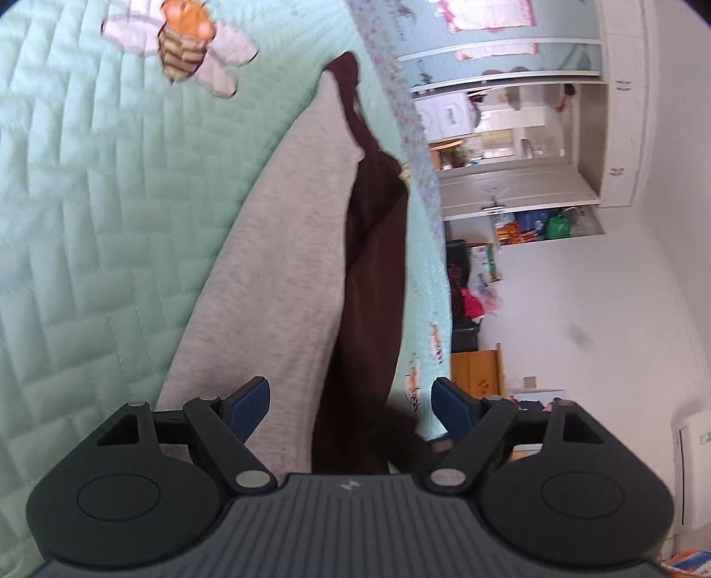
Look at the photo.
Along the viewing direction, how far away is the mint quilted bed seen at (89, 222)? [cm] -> 9.7 cm
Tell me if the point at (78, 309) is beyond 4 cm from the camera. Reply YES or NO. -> YES
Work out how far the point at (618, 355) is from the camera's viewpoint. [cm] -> 171.7 cm
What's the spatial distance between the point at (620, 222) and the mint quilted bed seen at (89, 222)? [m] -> 3.423 m
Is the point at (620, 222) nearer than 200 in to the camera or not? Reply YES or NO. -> YES
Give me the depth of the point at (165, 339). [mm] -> 137 mm
